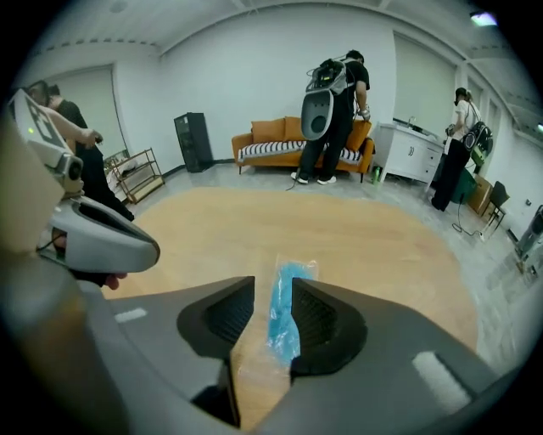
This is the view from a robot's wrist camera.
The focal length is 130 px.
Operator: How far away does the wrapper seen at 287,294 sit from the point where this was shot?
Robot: 0.14 m.
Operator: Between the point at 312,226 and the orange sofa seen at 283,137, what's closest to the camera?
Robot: The point at 312,226.
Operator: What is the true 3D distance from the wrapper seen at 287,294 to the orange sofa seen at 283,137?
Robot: 1.92 m.
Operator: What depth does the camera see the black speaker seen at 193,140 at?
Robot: 1.77 m.
